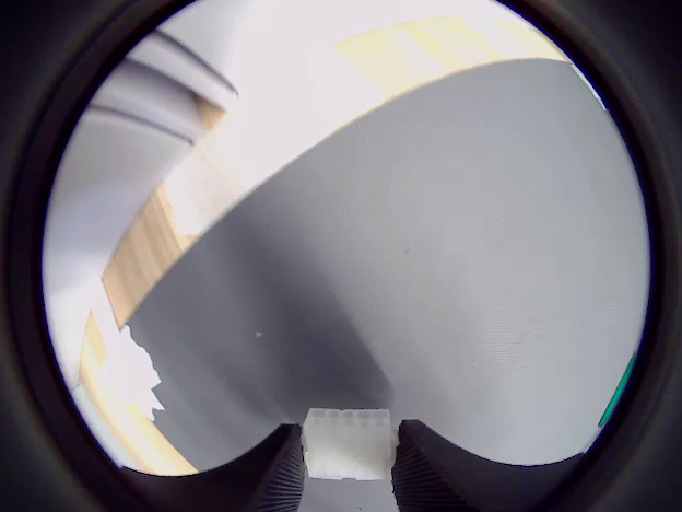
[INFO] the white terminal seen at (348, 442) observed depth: 0.067 m
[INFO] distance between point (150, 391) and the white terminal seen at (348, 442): 0.100 m
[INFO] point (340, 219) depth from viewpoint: 0.084 m
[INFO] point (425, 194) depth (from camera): 0.081 m
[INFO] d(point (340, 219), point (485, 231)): 0.042 m
